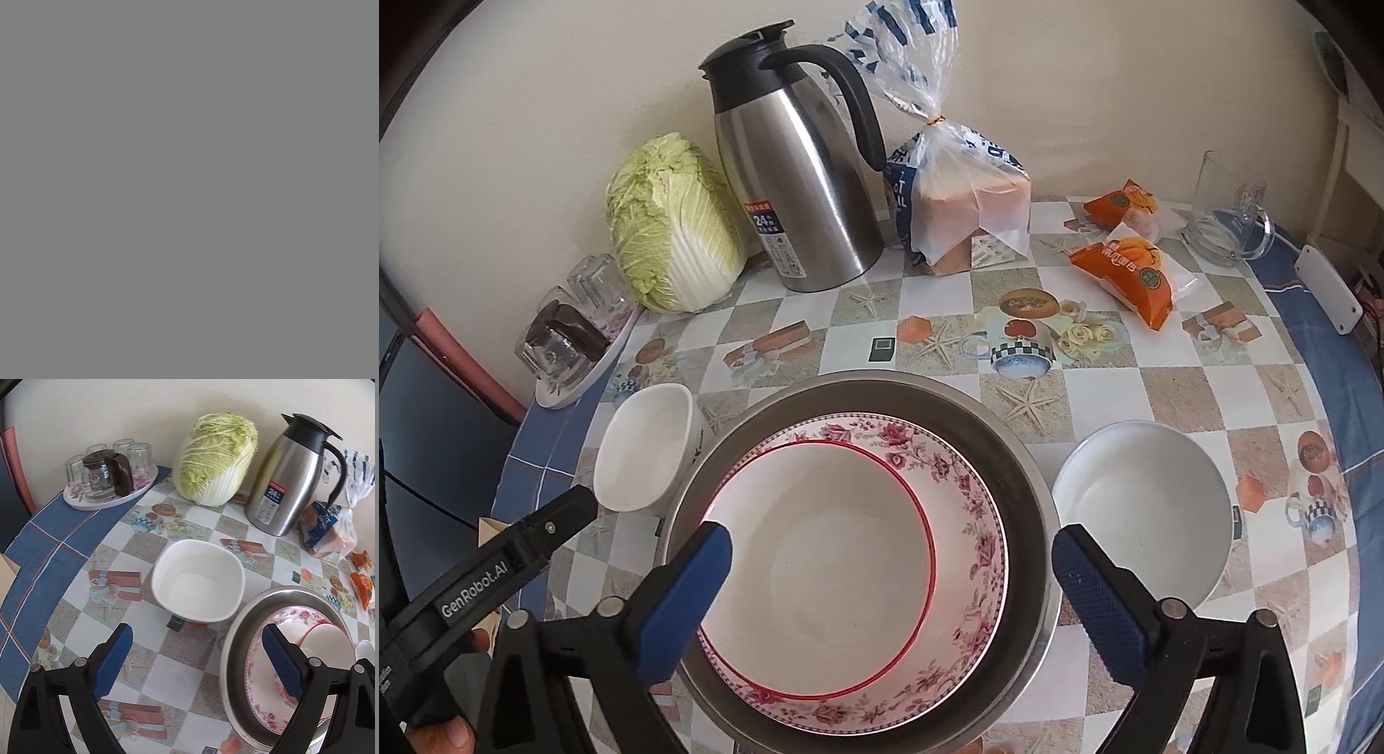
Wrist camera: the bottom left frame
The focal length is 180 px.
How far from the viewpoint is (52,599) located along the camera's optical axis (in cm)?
23.0

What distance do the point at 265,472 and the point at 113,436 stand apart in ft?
1.597

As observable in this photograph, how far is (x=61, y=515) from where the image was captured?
342 millimetres

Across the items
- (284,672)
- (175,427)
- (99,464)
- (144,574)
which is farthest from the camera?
(175,427)

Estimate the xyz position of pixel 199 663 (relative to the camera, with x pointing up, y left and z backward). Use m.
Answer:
(-0.127, -0.015, -0.207)

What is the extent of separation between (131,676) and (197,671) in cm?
8.7

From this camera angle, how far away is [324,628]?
0.493ft

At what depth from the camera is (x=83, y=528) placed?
1.042 feet

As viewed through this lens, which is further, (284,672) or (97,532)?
(97,532)

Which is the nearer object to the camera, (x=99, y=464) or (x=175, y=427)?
(x=99, y=464)

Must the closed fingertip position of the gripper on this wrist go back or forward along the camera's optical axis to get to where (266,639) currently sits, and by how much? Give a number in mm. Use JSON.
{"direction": "back", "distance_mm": 28}

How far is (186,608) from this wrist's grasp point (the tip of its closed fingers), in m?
0.121

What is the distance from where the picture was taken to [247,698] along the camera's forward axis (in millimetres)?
136

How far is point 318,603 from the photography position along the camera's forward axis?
210mm

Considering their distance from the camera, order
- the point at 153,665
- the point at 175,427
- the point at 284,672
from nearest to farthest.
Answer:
the point at 284,672 < the point at 153,665 < the point at 175,427

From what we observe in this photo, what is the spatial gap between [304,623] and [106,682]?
25.6 cm

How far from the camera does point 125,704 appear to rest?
0.165 m

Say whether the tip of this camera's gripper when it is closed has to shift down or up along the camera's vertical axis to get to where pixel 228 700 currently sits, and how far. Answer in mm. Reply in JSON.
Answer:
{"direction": "down", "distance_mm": 88}

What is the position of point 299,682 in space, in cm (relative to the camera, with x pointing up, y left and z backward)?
(-5.1, -5.0, -5.5)

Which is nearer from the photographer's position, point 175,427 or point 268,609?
point 268,609

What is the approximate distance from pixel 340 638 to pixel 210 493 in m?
0.326

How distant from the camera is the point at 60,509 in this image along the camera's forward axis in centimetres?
35.2

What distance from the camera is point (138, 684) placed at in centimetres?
18.3

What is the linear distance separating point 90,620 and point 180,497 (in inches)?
12.71

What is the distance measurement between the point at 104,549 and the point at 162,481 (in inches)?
9.90

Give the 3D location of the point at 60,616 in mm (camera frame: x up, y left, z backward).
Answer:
(-74, 199, -217)

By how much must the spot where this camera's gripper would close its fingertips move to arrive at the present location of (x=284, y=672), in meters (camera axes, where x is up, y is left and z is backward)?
(-0.013, -0.045, 0.057)
